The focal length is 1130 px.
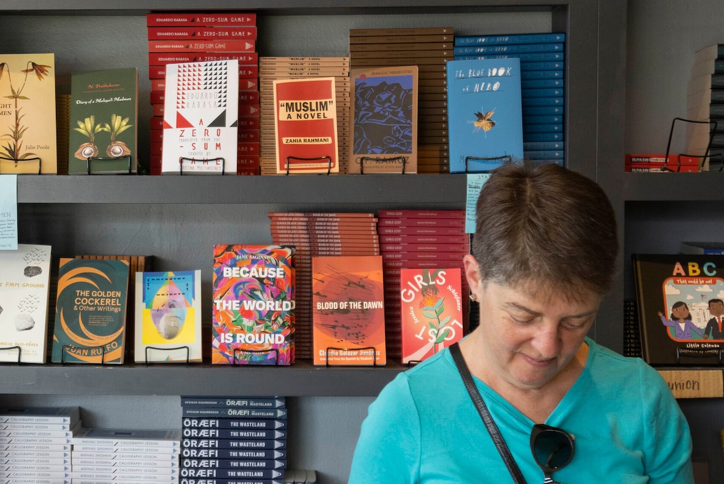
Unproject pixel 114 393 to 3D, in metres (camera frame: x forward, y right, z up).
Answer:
(2.85, -0.63, -0.39)

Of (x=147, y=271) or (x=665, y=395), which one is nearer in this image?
(x=665, y=395)

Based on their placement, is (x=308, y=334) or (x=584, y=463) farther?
(x=308, y=334)

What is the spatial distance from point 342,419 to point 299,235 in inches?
21.1

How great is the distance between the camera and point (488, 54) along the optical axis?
2937mm

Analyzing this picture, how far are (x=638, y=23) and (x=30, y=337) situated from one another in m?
1.81

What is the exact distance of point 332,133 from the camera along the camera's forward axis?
291cm

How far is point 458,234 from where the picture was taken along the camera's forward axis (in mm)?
2958

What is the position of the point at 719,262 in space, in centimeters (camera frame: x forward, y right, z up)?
(284, 89, -5)

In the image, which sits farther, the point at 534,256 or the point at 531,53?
the point at 531,53

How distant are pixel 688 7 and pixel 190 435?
69.2 inches

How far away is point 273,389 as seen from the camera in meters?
2.75

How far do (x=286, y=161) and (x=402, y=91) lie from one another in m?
0.34

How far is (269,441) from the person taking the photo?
2.92m

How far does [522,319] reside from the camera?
1.78 m

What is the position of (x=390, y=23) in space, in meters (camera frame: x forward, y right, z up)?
(3.12, 0.07, 0.58)

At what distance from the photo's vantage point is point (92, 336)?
113 inches

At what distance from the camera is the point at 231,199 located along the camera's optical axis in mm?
2790

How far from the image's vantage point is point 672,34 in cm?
314

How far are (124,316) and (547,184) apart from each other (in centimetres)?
147

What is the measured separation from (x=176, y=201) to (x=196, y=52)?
0.46m
